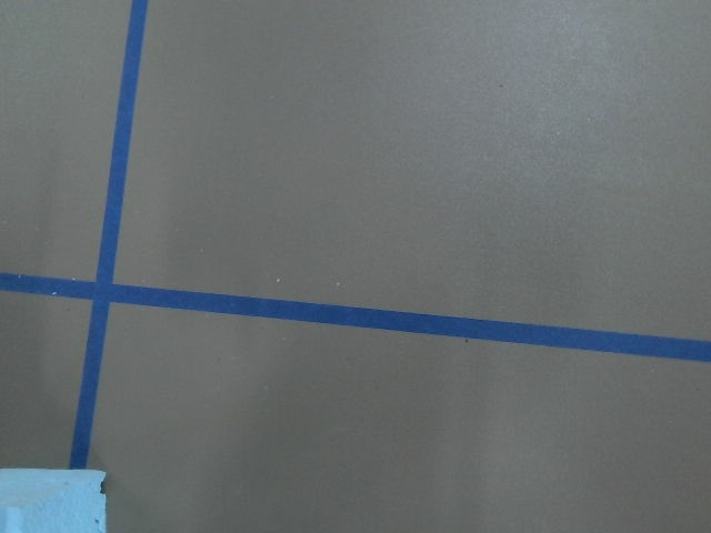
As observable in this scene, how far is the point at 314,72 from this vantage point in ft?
0.936

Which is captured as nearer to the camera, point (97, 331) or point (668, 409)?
point (668, 409)

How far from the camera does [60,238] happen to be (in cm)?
29.2

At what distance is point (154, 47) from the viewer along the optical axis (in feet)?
0.974

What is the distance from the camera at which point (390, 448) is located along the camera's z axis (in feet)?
0.860

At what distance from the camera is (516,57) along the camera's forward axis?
0.274 meters

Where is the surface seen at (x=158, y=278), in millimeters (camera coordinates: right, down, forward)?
(-109, 7, 284)

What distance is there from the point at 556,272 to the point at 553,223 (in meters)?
0.025

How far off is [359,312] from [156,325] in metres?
0.112

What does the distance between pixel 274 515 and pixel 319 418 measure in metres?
0.055

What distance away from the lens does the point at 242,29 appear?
29.2 centimetres

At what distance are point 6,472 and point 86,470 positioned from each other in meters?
0.041

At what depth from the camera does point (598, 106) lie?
26.7cm

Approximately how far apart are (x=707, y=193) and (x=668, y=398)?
10.4cm

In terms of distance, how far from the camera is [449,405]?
0.261 meters

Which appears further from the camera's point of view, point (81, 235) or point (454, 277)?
point (81, 235)

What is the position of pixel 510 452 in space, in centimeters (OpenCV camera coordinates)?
(7.7, 9.4, 25.6)

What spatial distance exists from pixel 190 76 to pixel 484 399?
9.46 inches

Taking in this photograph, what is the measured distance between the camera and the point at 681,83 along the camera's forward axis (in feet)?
0.863

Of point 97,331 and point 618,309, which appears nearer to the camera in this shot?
point 618,309

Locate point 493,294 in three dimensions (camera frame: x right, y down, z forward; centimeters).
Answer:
(7.1, 1.6, 26.4)
